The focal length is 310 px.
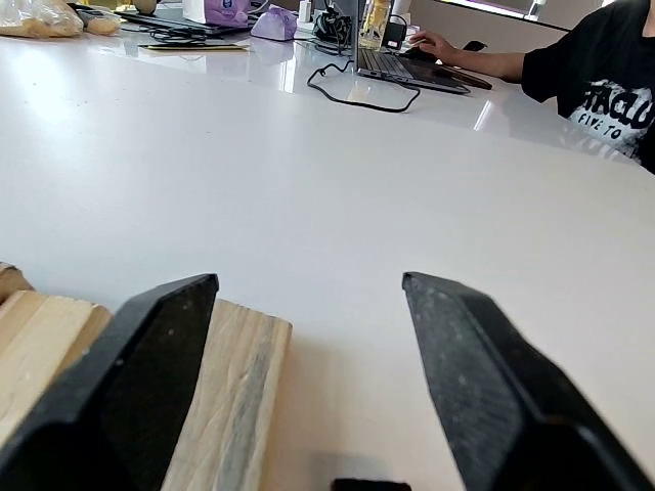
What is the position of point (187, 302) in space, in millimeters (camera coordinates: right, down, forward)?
(-36, 11, 84)

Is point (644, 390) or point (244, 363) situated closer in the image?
point (244, 363)

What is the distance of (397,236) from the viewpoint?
0.708ft

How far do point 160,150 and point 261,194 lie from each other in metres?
0.10

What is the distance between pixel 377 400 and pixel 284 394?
1.49 inches

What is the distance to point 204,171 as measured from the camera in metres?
0.23

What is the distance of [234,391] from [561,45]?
1.07 metres

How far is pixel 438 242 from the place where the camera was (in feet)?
0.71

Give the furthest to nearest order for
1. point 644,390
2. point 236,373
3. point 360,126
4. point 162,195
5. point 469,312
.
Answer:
point 360,126, point 162,195, point 644,390, point 236,373, point 469,312

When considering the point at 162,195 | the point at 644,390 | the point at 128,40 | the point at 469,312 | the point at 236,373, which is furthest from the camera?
the point at 128,40

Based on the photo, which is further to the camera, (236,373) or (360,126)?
(360,126)

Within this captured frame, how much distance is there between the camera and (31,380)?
3.58 inches

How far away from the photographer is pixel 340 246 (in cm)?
19.7

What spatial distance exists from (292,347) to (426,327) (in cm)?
7.0

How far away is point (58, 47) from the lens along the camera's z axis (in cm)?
42.6

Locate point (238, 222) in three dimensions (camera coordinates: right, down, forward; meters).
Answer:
(-0.052, -0.026, 0.196)

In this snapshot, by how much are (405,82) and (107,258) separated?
632mm

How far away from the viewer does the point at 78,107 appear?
0.28 meters

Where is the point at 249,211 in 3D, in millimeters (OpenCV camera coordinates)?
(-48, -35, 207)

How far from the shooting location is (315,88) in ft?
1.53

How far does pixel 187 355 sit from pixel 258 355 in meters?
0.03

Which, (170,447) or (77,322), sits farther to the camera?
(77,322)

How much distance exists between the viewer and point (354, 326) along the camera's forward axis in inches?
5.96
